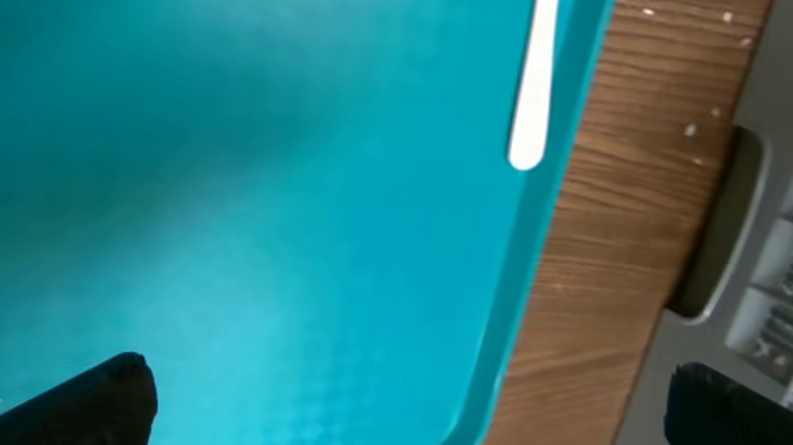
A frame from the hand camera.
Does the teal tray at (205,67) lie on the left-hand or right-hand side of the gripper?
Answer: left
How far from the camera would you say the teal tray at (205,67) is (inches)?
Answer: about 9.4 inches
